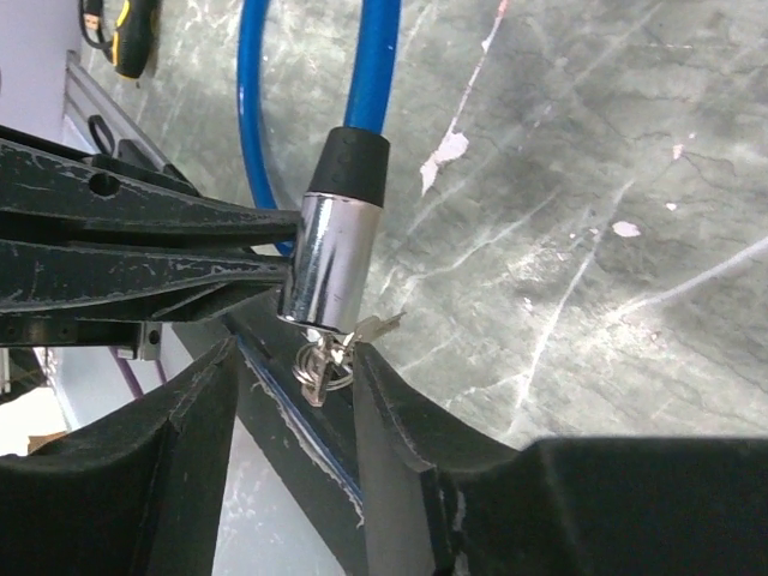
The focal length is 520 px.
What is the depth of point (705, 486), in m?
0.031
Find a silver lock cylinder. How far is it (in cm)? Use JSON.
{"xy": [341, 204], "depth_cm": 14.9}
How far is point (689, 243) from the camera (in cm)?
16.6
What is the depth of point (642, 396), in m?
0.182
